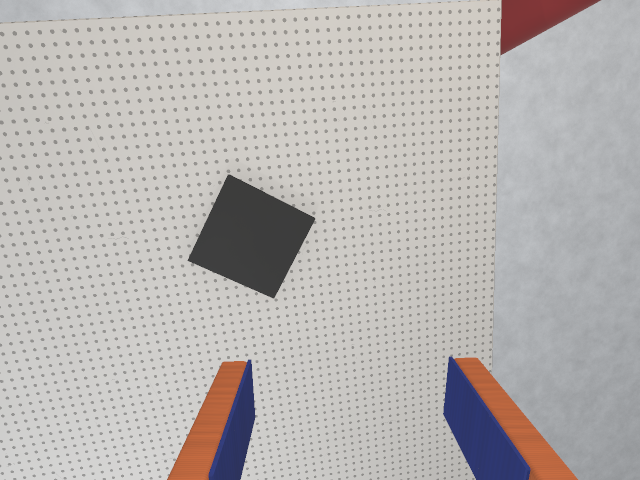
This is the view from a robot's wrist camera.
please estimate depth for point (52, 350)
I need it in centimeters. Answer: 32.6 cm
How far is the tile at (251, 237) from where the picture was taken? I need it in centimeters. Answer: 31.7 cm
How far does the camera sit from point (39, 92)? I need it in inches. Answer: 11.0 in
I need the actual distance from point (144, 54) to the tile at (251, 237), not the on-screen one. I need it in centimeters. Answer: 18.8 cm
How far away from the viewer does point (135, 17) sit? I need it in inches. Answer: 10.9 in
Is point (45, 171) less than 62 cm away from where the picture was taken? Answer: yep
